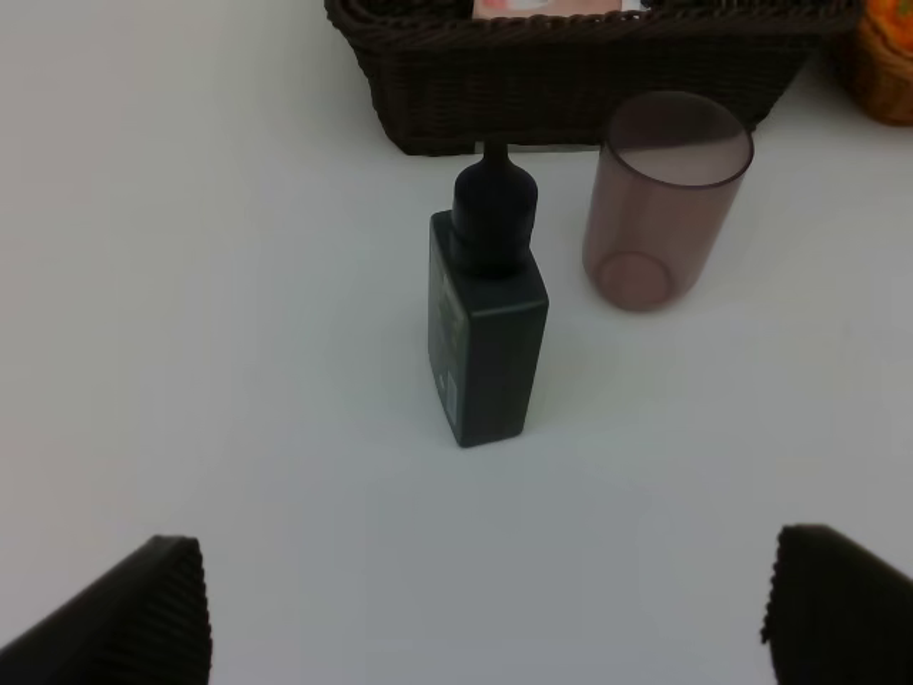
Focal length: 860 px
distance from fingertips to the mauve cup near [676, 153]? Roughly 0.330 metres.
